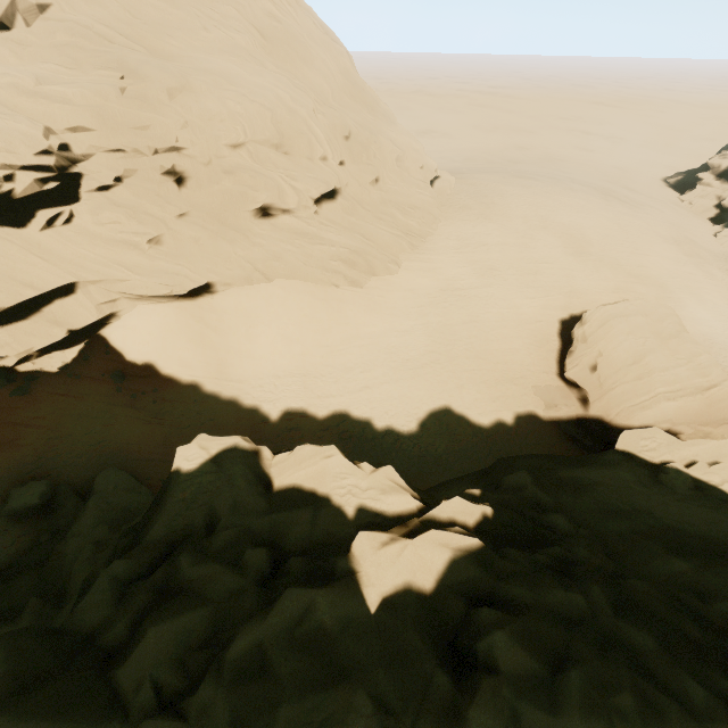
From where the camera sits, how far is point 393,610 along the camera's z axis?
209 inches

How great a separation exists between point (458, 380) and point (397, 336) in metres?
5.36

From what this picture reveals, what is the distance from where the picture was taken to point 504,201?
3891 cm

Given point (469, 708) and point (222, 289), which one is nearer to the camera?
point (469, 708)

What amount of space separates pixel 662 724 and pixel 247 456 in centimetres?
865

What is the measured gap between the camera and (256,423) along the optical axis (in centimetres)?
2138

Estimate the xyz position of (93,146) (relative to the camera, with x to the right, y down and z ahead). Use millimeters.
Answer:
(-14171, -11426, 19094)

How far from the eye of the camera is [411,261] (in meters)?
30.1

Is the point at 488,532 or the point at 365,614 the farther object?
the point at 488,532

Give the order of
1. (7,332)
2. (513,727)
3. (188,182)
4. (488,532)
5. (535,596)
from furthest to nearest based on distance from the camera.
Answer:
(188,182) → (7,332) → (488,532) → (535,596) → (513,727)

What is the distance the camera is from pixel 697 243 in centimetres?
4391

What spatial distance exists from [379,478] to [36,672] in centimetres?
610

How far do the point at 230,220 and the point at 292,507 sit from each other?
21277 mm

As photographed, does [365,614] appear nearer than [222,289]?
Yes

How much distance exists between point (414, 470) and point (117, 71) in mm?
26904

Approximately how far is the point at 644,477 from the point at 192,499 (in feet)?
47.0

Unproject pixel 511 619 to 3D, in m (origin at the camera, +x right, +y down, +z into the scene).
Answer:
(2.29, 3.97, 5.66)

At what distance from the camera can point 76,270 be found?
18.9 meters

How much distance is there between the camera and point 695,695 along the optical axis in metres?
5.66

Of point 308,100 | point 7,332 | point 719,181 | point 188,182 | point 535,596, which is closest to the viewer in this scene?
point 535,596

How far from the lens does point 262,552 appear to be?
6.89 meters

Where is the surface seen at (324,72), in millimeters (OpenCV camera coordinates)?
(-3044, -22632, 28234)

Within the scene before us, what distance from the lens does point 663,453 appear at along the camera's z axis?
43.9 feet
